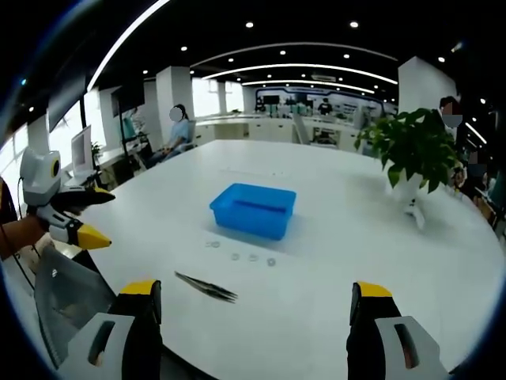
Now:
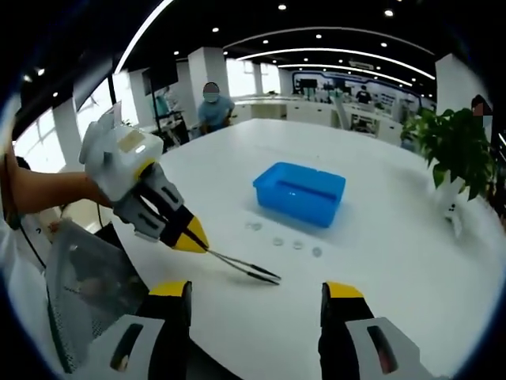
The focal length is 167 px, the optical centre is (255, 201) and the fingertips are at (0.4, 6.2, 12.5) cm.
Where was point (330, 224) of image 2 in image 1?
[283, 236]
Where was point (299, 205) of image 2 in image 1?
[253, 221]
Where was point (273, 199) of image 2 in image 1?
[229, 219]
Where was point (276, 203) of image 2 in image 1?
[232, 222]
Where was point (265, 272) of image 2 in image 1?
[223, 291]
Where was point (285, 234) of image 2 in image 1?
[241, 249]
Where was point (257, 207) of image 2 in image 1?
[215, 226]
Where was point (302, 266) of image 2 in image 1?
[258, 277]
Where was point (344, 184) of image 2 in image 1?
[294, 198]
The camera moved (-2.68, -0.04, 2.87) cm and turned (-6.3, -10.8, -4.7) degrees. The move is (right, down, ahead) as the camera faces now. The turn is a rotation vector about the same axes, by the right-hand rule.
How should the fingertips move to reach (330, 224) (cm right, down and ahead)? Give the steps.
In image 1: (283, 236)
Lens distortion: too large to triangulate
Depth ≈ 28.3 cm
Right of the camera ≈ 13.9 cm
Down from the camera ≈ 4.2 cm
From the fingertips = (right, down, depth) − fingertips = (13.9, 4.2, 28.3) − (0.4, 6.2, 12.5) = (13.5, -2.0, 15.8) cm
Would closing now pinch that exact spot? no
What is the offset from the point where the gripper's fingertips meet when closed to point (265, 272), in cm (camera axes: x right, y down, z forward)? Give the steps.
In image 1: (223, 291)
Lens distortion: too large to triangulate
Depth ≈ 22.9 cm
Right of the camera ≈ 1.5 cm
Down from the camera ≈ 10.4 cm
From the fingertips = (right, down, depth) − fingertips = (1.5, 10.4, 22.9) − (0.4, 6.2, 12.5) = (1.1, 4.2, 10.4) cm
Would closing now pinch that exact spot? no
